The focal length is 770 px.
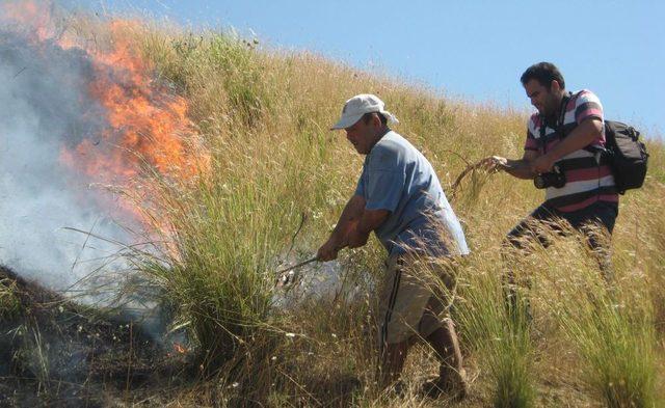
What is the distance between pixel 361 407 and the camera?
412cm

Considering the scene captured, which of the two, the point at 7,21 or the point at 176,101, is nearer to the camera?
the point at 7,21

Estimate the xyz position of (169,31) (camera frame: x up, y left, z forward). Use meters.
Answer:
(2.40, 2.26, 10.67)

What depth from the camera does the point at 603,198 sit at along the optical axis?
191 inches

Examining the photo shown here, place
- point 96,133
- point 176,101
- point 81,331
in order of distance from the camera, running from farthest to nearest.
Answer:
point 176,101, point 96,133, point 81,331

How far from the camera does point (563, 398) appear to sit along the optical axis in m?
4.36

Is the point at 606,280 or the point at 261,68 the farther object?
the point at 261,68

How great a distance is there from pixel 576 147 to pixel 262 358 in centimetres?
232

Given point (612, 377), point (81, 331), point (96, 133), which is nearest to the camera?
point (612, 377)

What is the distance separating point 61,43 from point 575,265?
18.5ft

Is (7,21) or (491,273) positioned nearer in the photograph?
(491,273)

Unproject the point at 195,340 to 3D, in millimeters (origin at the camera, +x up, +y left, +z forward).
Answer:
(-821, 824, 4637)

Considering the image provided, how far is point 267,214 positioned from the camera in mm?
4918

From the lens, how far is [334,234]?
14.5 ft

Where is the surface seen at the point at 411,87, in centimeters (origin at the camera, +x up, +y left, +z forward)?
(193, -132, 1275)

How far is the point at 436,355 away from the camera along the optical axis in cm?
460

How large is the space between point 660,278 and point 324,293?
2410 millimetres

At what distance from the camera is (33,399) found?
435cm

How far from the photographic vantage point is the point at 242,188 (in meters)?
4.96

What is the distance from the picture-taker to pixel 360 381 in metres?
4.40

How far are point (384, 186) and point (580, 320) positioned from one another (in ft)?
4.19

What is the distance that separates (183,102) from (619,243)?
186 inches

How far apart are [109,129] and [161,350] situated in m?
2.59
